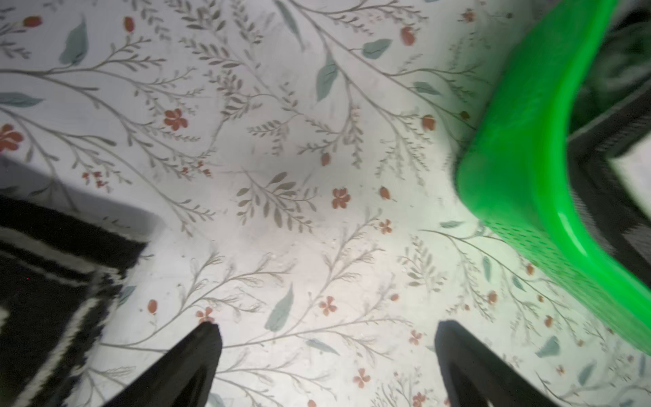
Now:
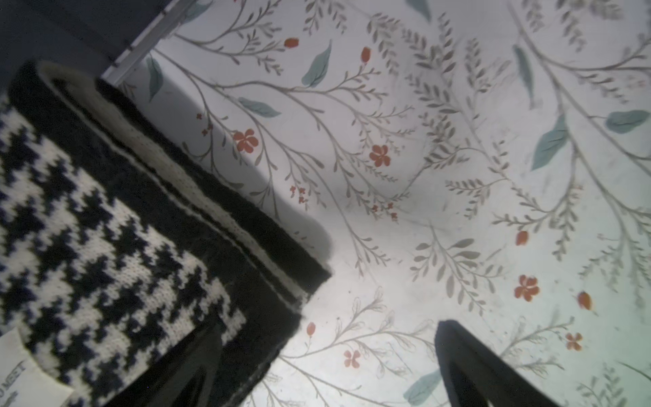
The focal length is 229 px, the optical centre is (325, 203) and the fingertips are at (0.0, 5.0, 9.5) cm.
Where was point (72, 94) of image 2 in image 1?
out of view
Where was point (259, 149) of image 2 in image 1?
[27, 144]
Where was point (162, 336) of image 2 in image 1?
out of view
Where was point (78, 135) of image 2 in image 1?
out of view
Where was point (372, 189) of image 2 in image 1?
[177, 153]
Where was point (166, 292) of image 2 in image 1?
out of view
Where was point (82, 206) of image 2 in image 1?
out of view
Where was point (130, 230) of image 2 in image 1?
out of view
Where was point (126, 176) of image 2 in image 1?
out of view
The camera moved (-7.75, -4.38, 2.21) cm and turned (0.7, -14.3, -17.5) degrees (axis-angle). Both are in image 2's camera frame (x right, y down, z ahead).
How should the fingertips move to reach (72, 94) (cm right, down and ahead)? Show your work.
Same point in image 1: out of view, so can't triangulate
Depth by eye ≈ 11.0 cm
Right of the camera ≈ -12.2 cm
Down from the camera ≈ -4.9 cm
Offset = (right, down, depth) − fingertips = (-12.2, -4.9, 11.0) − (0.0, 5.0, 9.5) = (-12.2, -9.9, 1.5) cm
Between the fingers? no
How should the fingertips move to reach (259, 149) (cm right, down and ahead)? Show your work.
Same point in image 1: (27, 144)
Lens distortion: small
Without the rotation = (27, 144) rotated by (-0.7, 14.3, 17.5) degrees = (167, 99)
Shift in x = 167 − 259 = -92 px
Pixels from centre = 167 − 325 = -158 px
Depth = (focal length × move right − pixels from centre × move ahead) / shift = (229 × (-7.75) − (-158) × 2.21) / (-92) = (-1774.75 − (-349.18)) / (-92) = -1425.57 / (-92) = 15.5 cm
Right of the camera ≈ -4.4 cm
Down from the camera ≈ -3.4 cm
Offset = (right, down, depth) − fingertips = (-4.4, -3.4, 15.5) − (0.0, 5.0, 9.5) = (-4.4, -8.4, 6.0) cm
Between the fingers? no
